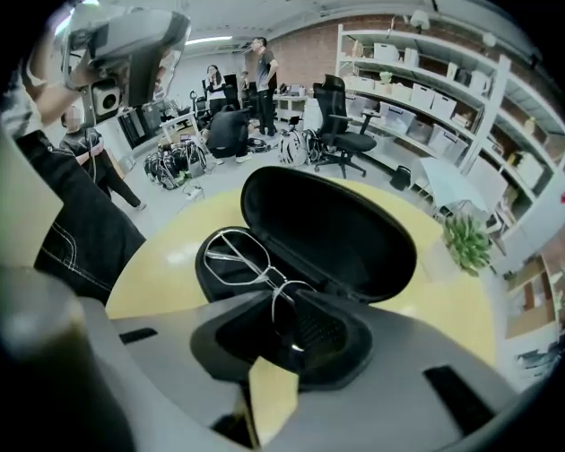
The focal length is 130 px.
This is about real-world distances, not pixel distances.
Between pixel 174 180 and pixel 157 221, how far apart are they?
0.564 meters

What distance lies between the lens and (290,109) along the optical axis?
7.832 feet

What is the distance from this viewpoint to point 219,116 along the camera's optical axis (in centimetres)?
137.5

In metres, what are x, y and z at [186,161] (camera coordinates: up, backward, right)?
(0.798, -1.395, -1.198)

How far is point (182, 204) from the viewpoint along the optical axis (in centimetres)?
127.5

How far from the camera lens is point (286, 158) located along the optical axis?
61.20 inches

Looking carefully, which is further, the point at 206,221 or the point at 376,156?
the point at 376,156

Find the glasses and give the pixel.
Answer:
(235, 257)

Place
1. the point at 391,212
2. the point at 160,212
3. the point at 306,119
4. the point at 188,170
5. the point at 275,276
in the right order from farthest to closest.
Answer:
the point at 306,119
the point at 188,170
the point at 160,212
the point at 391,212
the point at 275,276

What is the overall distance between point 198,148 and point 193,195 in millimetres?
644

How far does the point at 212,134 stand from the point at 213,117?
0.860 ft

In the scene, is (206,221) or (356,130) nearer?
(206,221)

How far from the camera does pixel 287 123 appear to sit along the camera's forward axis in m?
3.069

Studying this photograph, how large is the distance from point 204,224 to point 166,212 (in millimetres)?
1563

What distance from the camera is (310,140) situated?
4.880 feet

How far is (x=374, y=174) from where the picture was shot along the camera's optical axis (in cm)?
154.6

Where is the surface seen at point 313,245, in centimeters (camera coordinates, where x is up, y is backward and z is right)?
(-1.7, -11.3, 2.6)

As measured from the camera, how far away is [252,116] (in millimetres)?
2565
